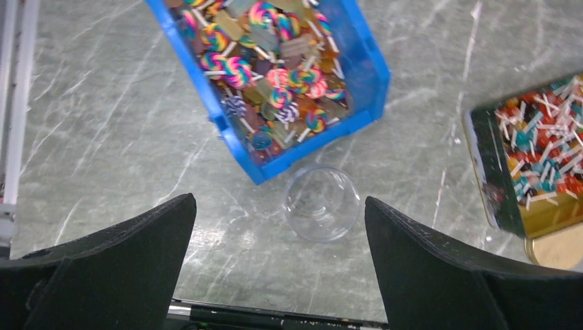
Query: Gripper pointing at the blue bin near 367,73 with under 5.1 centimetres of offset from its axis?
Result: no
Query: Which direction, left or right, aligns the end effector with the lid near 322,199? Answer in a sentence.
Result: Horizontally, the lid near 322,199 is offset from the gripper to the right.
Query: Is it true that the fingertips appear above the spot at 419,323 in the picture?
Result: Yes.
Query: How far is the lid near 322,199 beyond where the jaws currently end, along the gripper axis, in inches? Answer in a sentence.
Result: The fingertips would draw even with the lid near 322,199 after a forward move of 4.9 inches.
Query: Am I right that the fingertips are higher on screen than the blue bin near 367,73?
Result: No.
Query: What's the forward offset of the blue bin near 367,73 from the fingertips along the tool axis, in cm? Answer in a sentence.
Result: In the pointing direction, the distance still to close between the jaws and the blue bin near 367,73 is 15.6 centimetres.
